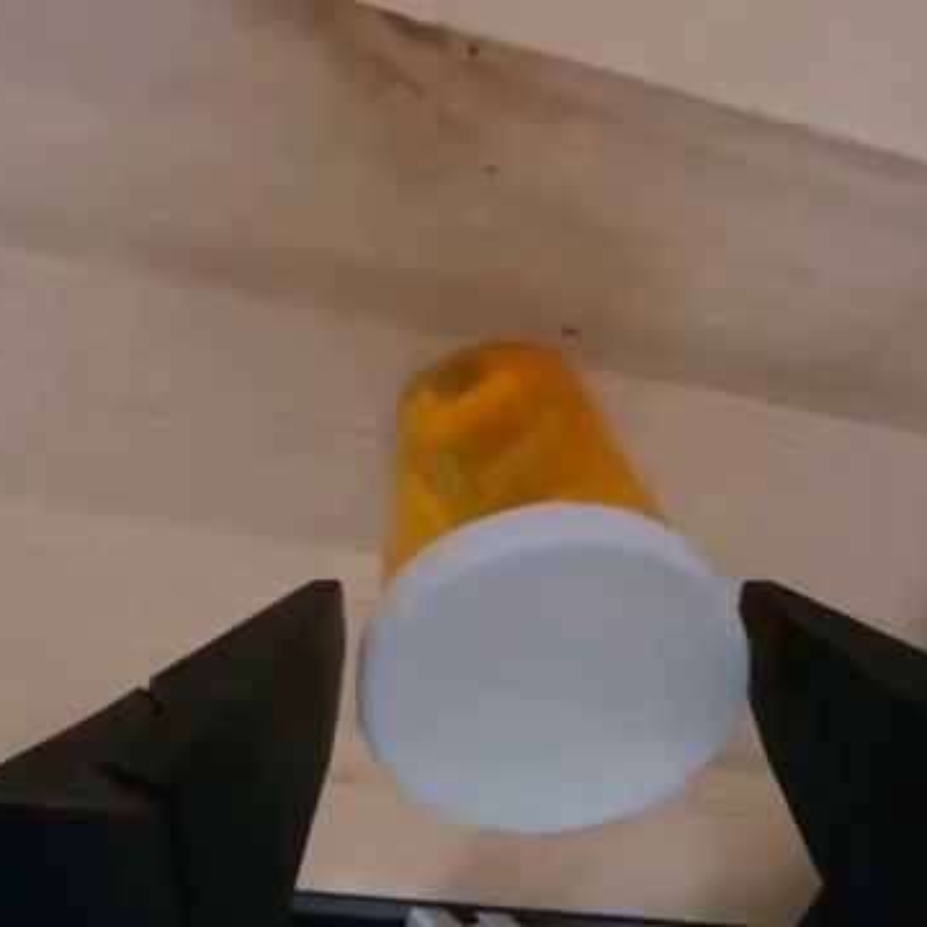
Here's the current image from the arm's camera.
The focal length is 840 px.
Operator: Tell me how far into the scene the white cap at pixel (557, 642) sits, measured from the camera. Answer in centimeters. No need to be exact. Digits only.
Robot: 9
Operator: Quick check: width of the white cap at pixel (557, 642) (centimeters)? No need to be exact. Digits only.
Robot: 4
